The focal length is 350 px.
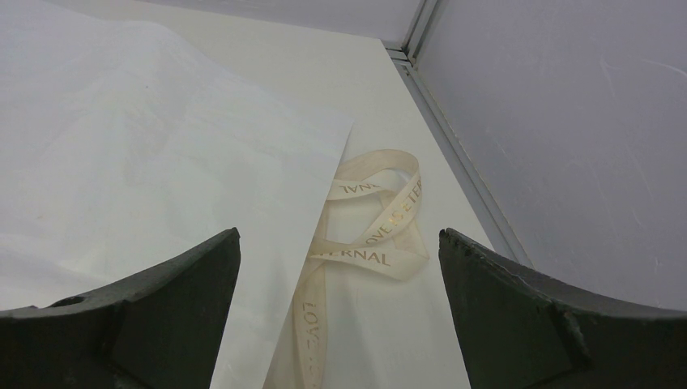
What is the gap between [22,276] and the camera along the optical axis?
0.196 m

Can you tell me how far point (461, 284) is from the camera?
0.121 meters

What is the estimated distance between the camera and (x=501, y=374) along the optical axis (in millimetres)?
91

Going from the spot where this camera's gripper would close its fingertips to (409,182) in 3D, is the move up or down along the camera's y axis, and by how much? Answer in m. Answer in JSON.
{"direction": "up", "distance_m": 0.028}

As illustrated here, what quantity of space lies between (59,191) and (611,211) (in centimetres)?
42.7

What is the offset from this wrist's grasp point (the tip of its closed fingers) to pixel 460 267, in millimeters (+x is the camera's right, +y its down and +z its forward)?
(43, 8, -27)

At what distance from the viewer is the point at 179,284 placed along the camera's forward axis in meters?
0.094

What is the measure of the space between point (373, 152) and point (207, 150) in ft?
0.486

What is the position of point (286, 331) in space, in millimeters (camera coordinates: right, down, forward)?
(-34, 85, 217)

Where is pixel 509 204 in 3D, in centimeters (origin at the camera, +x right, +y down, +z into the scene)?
(19.2, 1.0, 39.9)

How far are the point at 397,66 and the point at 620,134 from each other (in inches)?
12.55

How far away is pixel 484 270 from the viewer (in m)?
0.101

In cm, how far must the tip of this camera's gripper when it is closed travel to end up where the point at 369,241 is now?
12.6

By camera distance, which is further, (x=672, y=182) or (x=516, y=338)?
(x=672, y=182)

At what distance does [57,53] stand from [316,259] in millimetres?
316

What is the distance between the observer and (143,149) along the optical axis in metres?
0.269

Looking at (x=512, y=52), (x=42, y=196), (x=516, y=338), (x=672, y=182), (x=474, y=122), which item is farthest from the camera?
(x=474, y=122)

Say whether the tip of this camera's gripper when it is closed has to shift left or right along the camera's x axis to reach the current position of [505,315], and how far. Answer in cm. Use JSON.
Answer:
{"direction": "right", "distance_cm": 4.3}

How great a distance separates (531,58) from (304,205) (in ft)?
0.964

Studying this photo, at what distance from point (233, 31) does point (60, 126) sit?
9.52 inches

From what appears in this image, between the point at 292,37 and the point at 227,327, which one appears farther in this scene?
the point at 292,37

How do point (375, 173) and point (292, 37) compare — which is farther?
point (292, 37)

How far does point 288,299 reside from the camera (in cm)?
22.4

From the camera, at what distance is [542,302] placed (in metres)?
0.073

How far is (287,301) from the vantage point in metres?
0.222

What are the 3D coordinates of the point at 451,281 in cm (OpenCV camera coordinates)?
(4.2, 3.3, 13.3)

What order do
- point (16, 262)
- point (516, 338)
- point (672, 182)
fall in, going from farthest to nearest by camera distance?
point (672, 182) → point (16, 262) → point (516, 338)
